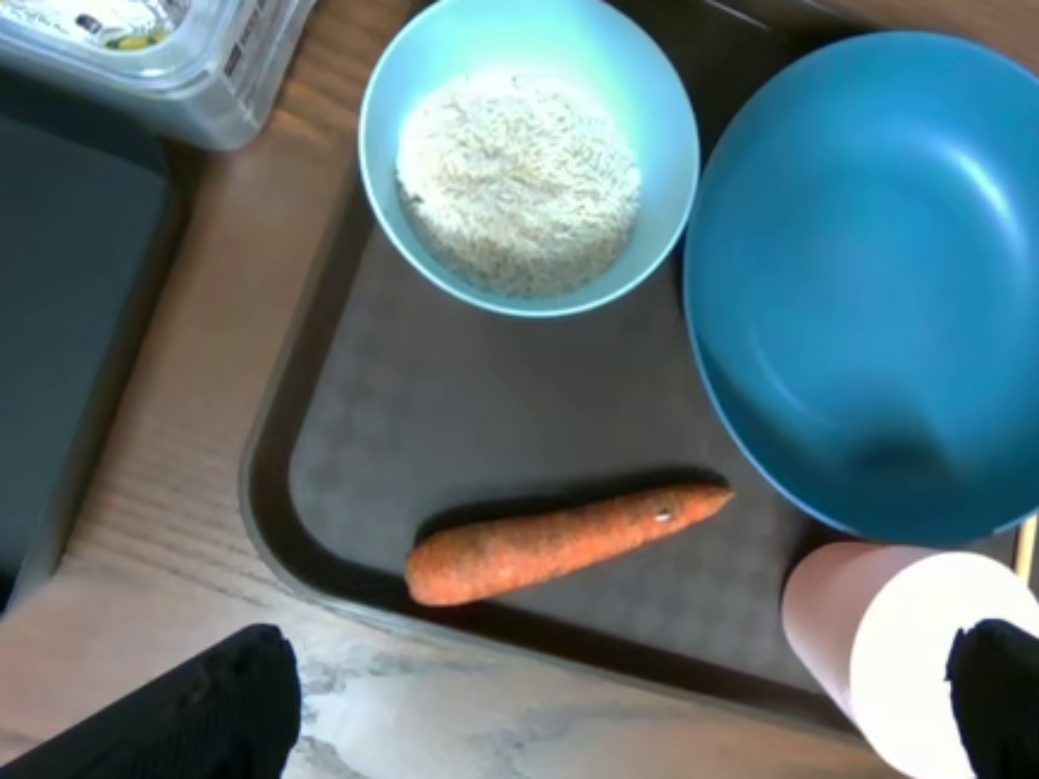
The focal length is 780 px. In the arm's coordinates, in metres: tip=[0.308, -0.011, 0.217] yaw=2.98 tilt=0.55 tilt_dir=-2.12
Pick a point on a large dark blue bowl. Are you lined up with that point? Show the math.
Large dark blue bowl: pixel (913, 261)
Going straight down, the gripper lands at: (491, 499)
Gap right in the image ≈ 0.186 m
Gap up in the image ≈ 0.104 m
Image right, in the arm's axes = (cos(yaw), sin(yaw)) = (cos(2.98), sin(2.98)) = (-0.987, 0.161)
Image up, in the arm's axes = (-sin(yaw), cos(yaw)) = (-0.161, -0.987)
Move = gap right * image right + gap up * image up = 0.186 * (-0.987, 0.161) + 0.104 * (-0.161, -0.987) = (-0.200, -0.073) m
Goal = tip + move = (0.308, -0.011) + (-0.200, -0.073) = (0.108, -0.084) m
Distance to move = sqrt((-0.200)^2 + (-0.073)^2) = 0.213 m
Lined up (within 0.02 m)? 0.213 >= 0.02, so no
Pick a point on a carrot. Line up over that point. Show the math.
Carrot: pixel (478, 560)
Going straight down, the gripper lands at: (491, 499)
Gap right in the image ≈ -0.007 m
Gap up in the image ≈ -0.020 m
Image right, in the arm's axes = (cos(yaw), sin(yaw)) = (cos(2.98), sin(2.98)) = (-0.987, 0.161)
Image up, in the arm's axes = (-sin(yaw), cos(yaw)) = (-0.161, -0.987)
Move = gap right * image right + gap up * image up = -0.007 * (-0.987, 0.161) + (-0.020) * (-0.161, -0.987) = (0.010, 0.019) m
Goal = tip + move = (0.308, -0.011) + (0.010, 0.019) = (0.318, 0.008) m
Distance to move = sqrt(0.010^2 + 0.019^2) = 0.021 m
Lined up before moving (within 0.02 m)? 0.021 >= 0.02, so no
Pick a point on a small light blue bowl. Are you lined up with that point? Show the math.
Small light blue bowl: pixel (536, 27)
Going straight down, the gripper lands at: (491, 499)
Gap right in the image ≈ 0.012 m
Gap up in the image ≈ 0.177 m
Image right, in the arm's axes = (cos(yaw), sin(yaw)) = (cos(2.98), sin(2.98)) = (-0.987, 0.161)
Image up, in the arm's axes = (-sin(yaw), cos(yaw)) = (-0.161, -0.987)
Move = gap right * image right + gap up * image up = 0.012 * (-0.987, 0.161) + 0.177 * (-0.161, -0.987) = (-0.040, -0.173) m
Goal = tip + move = (0.308, -0.011) + (-0.040, -0.173) = (0.268, -0.184) m
Distance to move = sqrt((-0.040)^2 + (-0.173)^2) = 0.178 m
Lined up (within 0.02 m)? 0.178 >= 0.02, so no
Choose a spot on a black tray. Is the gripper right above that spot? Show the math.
Black tray: pixel (452, 409)
Going straight down, the gripper lands at: (491, 499)
Gap right in the image ≈ -0.016 m
Gap up in the image ≈ 0.035 m
Image right, in the arm's axes = (cos(yaw), sin(yaw)) = (cos(2.98), sin(2.98)) = (-0.987, 0.161)
Image up, in the arm's axes = (-sin(yaw), cos(yaw)) = (-0.161, -0.987)
Move = gap right * image right + gap up * image up = -0.016 * (-0.987, 0.161) + 0.035 * (-0.161, -0.987) = (0.010, -0.037) m
Goal = tip + move = (0.308, -0.011) + (0.010, -0.037) = (0.318, -0.048) m
Distance to move = sqrt(0.010^2 + (-0.037)^2) = 0.038 m
Lined up (within 0.02 m)? 0.038 >= 0.02, so no
